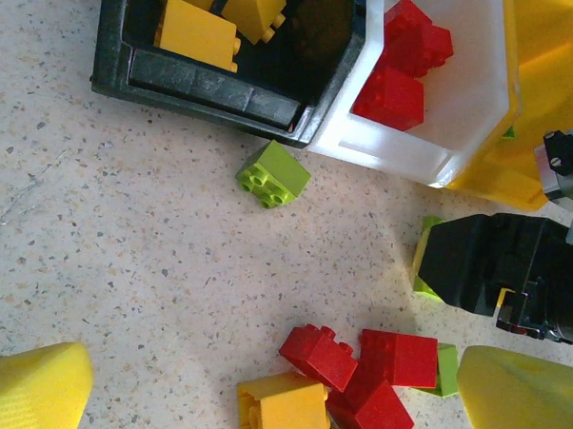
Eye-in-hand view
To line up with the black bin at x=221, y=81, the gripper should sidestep left.
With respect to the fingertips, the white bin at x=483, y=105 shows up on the right side of the frame.
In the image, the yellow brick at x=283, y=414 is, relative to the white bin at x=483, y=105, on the left.
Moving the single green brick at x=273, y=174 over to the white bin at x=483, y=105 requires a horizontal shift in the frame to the right.
